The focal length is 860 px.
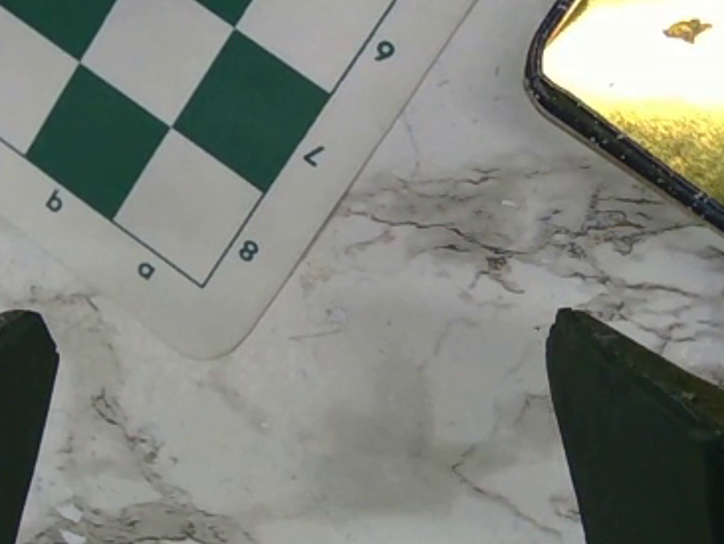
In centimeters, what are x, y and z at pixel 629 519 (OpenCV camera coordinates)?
(3.4, 3.1, 11.3)

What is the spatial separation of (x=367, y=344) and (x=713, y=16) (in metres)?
0.138

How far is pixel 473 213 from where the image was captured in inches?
10.30

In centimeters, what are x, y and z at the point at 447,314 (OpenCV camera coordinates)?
(2.6, 1.3, 26.8)

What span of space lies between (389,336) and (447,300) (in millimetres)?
21

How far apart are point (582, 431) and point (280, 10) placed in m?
0.172

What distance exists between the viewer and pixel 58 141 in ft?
0.902

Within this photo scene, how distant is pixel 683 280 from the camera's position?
25.7 centimetres

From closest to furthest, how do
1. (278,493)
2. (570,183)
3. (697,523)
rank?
1. (697,523)
2. (570,183)
3. (278,493)

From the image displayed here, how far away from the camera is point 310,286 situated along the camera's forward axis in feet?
0.894

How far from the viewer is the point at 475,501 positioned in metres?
0.277

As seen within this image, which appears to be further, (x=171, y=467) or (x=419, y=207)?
(x=171, y=467)

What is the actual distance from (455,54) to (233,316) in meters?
0.107

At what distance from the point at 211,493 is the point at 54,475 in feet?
0.185

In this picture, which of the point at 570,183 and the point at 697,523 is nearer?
the point at 697,523

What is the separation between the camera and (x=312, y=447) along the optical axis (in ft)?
0.923

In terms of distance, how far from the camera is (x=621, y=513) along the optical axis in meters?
0.116

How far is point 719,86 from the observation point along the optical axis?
0.242 meters

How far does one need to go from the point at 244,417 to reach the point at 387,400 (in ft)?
0.156

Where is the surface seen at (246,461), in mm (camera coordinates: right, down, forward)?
(-38, 62, 285)

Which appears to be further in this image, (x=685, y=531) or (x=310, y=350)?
(x=310, y=350)

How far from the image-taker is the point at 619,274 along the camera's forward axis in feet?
0.849

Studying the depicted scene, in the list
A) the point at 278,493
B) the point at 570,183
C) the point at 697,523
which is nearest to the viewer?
the point at 697,523
